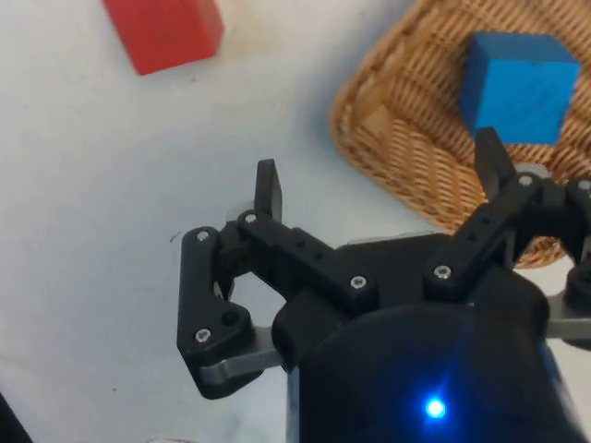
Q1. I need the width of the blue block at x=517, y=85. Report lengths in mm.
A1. 67 millimeters

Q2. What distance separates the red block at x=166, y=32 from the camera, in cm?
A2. 31.2 centimeters

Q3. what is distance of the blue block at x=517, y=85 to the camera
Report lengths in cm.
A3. 30.9 centimeters

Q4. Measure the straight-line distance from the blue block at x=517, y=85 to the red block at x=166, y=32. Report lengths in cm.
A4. 19.4 centimeters

